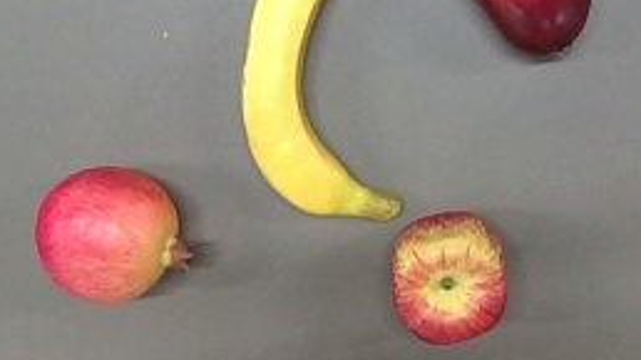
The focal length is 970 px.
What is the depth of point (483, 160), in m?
0.58
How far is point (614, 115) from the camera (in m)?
0.57
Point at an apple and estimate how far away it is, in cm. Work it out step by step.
Location: (450, 281)
Edges: (449, 212), (449, 343)
Size in the image = 343 - 212 = 131 px
True size ≈ 7.3 cm
Depth = focal length × true size / size in the image = 970 × 7.3 / 131 = 54.1 cm
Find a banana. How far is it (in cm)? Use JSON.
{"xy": [291, 152], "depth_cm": 55.0}
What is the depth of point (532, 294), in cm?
58.9
